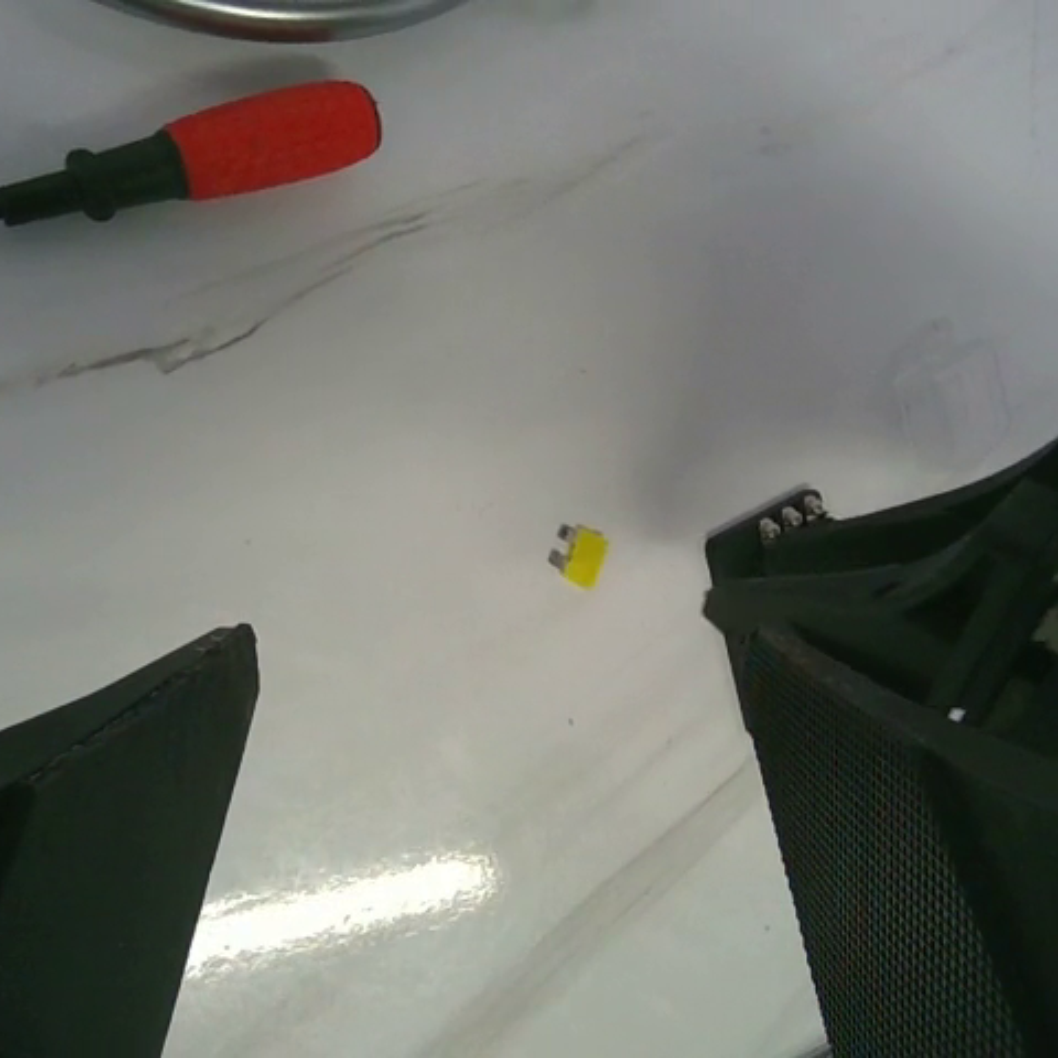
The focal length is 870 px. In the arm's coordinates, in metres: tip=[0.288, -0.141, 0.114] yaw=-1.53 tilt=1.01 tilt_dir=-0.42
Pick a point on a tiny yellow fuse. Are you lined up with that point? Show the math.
Tiny yellow fuse: at (578, 560)
Where the gripper would land if lowered straight down: (253, 592)
Error right in the image ~ 0.112 m
Error up in the image ~ 0.004 m
Image right, in the arm's axes = (cos(yaw), sin(yaw)) = (cos(-1.53), sin(-1.53)) = (0.041, -0.999)
Image up, in the arm's axes = (-sin(yaw), cos(yaw)) = (0.999, 0.041)
Move = error right * image right + error up * image up = 0.112 * (0.041, -0.999) + 0.004 * (0.999, 0.041) = (0.009, -0.112) m
Goal = tip + move = (0.288, -0.141) + (0.009, -0.112) = (0.297, -0.253) m
Distance to move = sqrt(0.009**2 + (-0.112)**2) = 0.112 m
Lined up (within 0.02 m)? 0.112 >= 0.02, so no
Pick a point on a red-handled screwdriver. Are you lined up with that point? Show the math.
Red-handled screwdriver: at (294, 133)
Where the gripper would land if lowered straight down: (253, 592)
Error right in the image ~ 0.004 m
Error up in the image ~ 0.119 m
Image right, in the arm's axes = (cos(yaw), sin(yaw)) = (cos(-1.53), sin(-1.53)) = (0.041, -0.999)
Image up, in the arm's axes = (-sin(yaw), cos(yaw)) = (0.999, 0.041)
Move = error right * image right + error up * image up = 0.004 * (0.041, -0.999) + 0.119 * (0.999, 0.041) = (0.119, 0.001) m
Goal = tip + move = (0.288, -0.141) + (0.119, 0.001) = (0.407, -0.140) m
Distance to move = sqrt(0.119**2 + 0.001**2) = 0.119 m
Lined up (within 0.02 m)? 0.119 >= 0.02, so no
